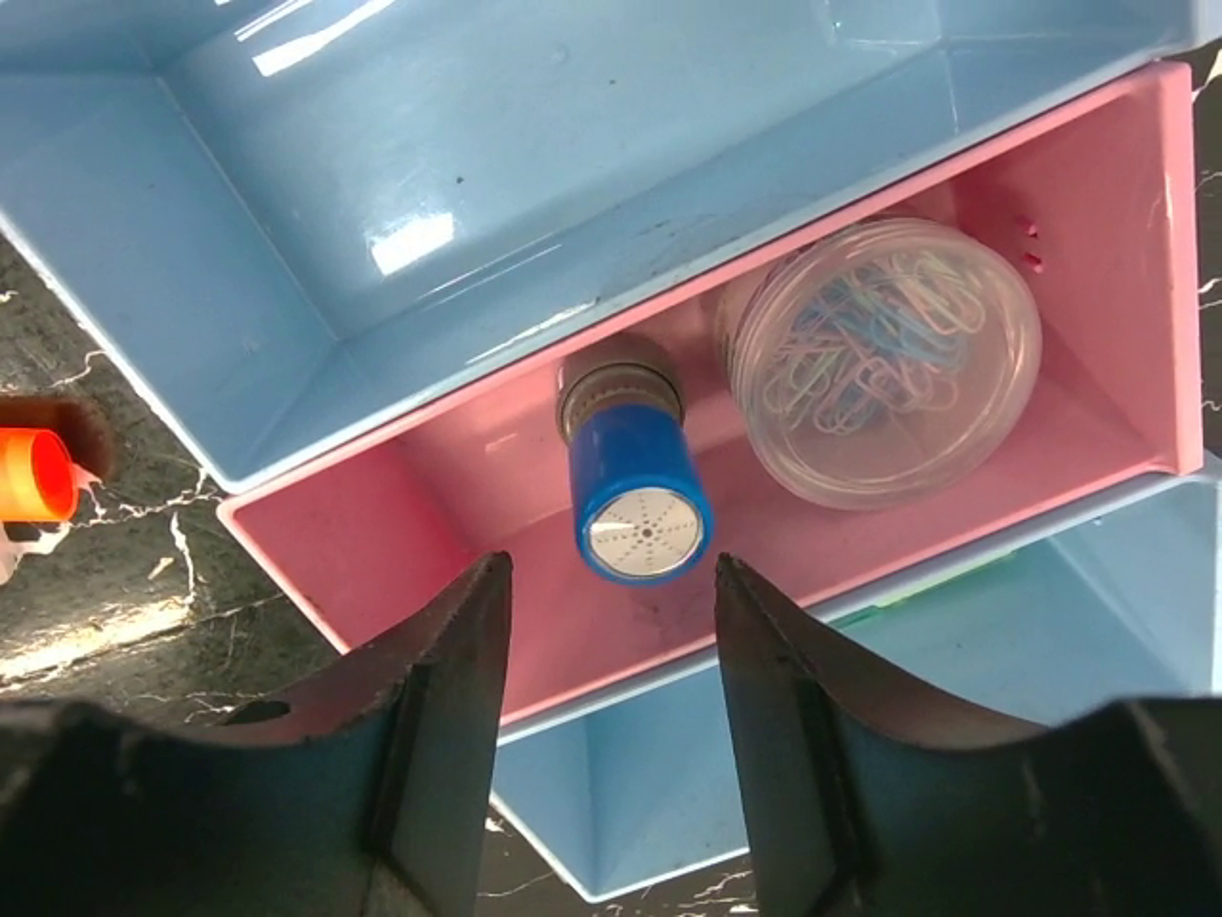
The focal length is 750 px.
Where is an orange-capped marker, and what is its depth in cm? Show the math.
Pixel: (35, 463)
Edges: (39, 430), (39, 520)
Span in the image = 520 - 430 = 90 px
Physical span ≈ 2.4 cm
Distance = focal length × physical span / span in the image = 750 × 2.4 / 90 = 20.0 cm
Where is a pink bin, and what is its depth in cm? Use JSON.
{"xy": [1079, 195], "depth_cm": 13.1}
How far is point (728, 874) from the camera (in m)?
0.32
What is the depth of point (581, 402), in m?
0.17
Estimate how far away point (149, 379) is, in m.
0.12
